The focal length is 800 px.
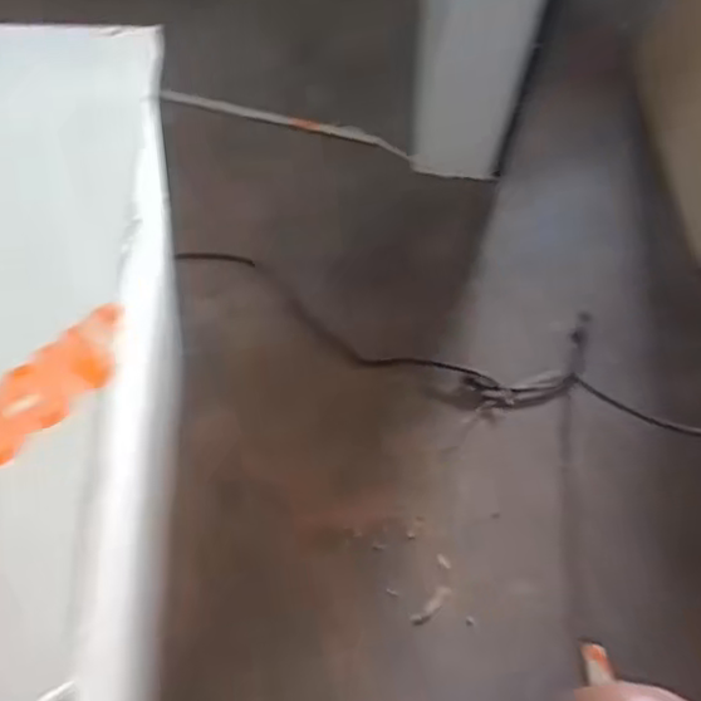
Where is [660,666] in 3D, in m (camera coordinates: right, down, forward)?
(0.293, 0.298, 0.837)

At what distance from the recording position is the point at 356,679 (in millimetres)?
812

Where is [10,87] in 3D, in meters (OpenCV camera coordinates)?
(-0.236, -0.183, 0.522)

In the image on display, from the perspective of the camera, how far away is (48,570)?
376 millimetres

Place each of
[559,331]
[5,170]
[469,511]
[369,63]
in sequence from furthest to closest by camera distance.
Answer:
1. [369,63]
2. [559,331]
3. [469,511]
4. [5,170]

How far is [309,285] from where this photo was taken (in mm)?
1063

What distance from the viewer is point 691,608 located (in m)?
0.853

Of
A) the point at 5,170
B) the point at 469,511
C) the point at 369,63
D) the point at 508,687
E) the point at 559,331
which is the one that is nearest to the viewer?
the point at 5,170

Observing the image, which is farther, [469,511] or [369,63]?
[369,63]

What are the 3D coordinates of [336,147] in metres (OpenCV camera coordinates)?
(-0.024, -0.306, 1.179)

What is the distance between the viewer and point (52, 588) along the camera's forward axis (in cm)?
37.3

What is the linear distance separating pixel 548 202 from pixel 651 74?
0.882 feet

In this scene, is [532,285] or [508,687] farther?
[532,285]

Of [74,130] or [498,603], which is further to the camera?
[498,603]

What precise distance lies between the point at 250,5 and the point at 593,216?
596mm

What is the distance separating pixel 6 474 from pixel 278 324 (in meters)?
0.647

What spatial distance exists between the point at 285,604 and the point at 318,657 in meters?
0.057

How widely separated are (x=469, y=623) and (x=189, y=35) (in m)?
0.917

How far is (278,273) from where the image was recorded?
3.479ft

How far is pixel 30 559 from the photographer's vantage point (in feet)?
1.240

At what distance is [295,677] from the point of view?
0.799m

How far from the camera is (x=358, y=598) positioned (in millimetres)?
852

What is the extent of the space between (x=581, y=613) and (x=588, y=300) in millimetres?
377
